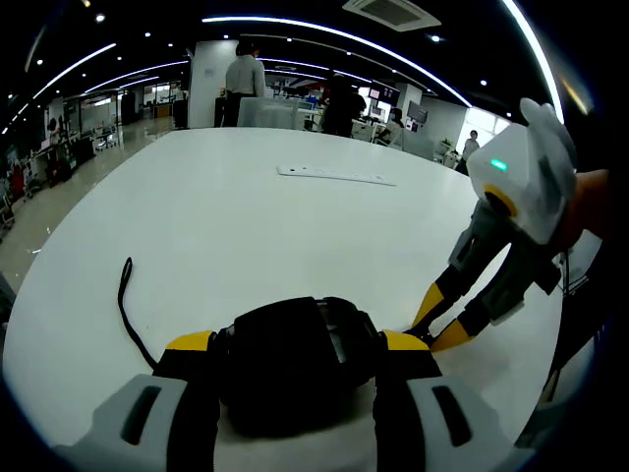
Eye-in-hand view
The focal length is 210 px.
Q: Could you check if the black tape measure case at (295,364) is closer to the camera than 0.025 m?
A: no
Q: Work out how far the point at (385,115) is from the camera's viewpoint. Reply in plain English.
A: The range from the camera to the point at (385,115) is 3.140 m.
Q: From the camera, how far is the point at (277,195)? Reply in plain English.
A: Along the camera's viewing axis, the point at (277,195) is 0.326 m out.
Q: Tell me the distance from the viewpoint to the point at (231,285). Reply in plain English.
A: The estimated depth of the point at (231,285) from the camera is 0.177 m.
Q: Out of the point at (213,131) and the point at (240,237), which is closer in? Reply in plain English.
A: The nearer to the camera, of the point at (213,131) and the point at (240,237), is the point at (240,237).
